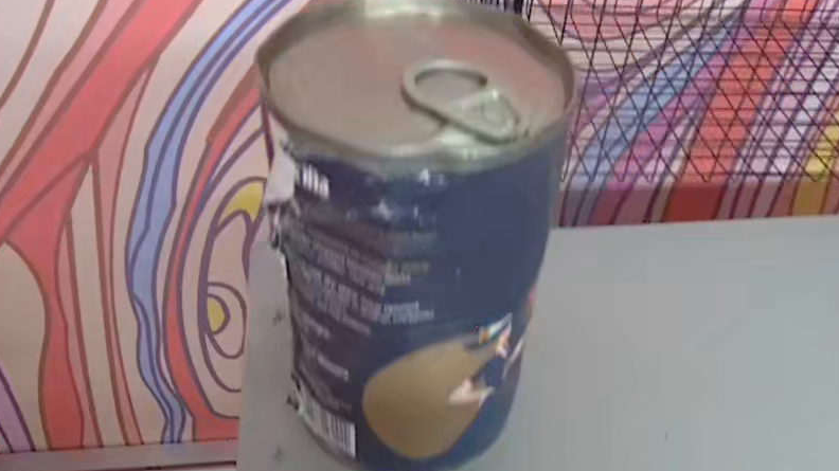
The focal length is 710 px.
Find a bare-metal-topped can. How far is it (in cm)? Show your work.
Location: (420, 94)
Edges: (276, 244), (550, 223)
Span in pixels = √((550 − 276)² + (244 − 223)²) = 275 px
Real span ≈ 6.6 cm
Depth = focal length × real span ÷ span in pixels = 710 × 6.6 ÷ 275 = 17.0 cm
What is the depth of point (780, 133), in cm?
52.9
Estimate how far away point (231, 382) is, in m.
0.615
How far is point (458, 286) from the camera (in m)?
0.165
